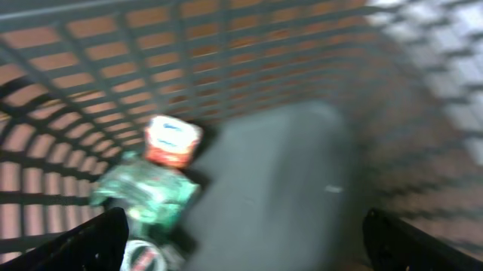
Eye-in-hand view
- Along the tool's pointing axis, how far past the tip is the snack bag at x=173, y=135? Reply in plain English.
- Around 7.3 inches forward.
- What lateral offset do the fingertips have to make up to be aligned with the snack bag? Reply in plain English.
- Looks like 3.2 inches left.
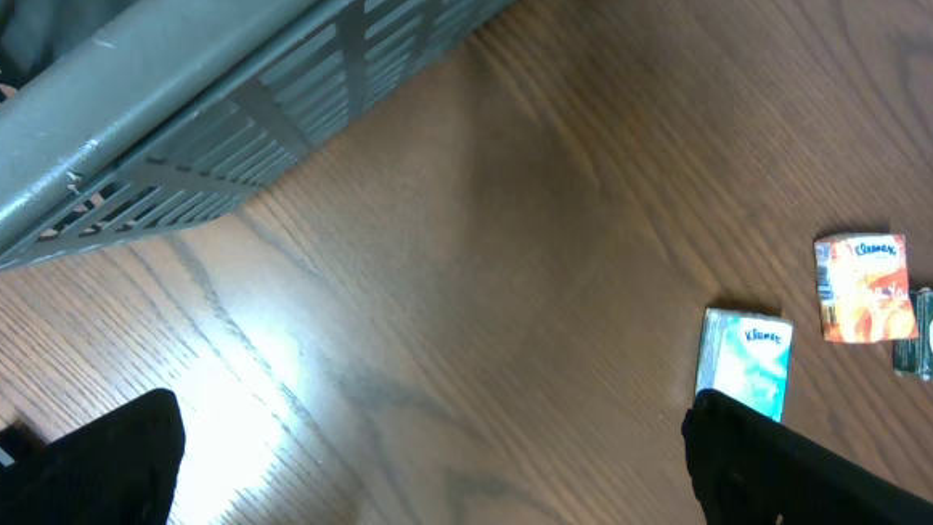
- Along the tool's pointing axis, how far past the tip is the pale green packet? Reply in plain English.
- Around 8.2 inches forward.
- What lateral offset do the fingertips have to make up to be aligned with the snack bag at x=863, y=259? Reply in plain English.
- Looks like 11.7 inches right.
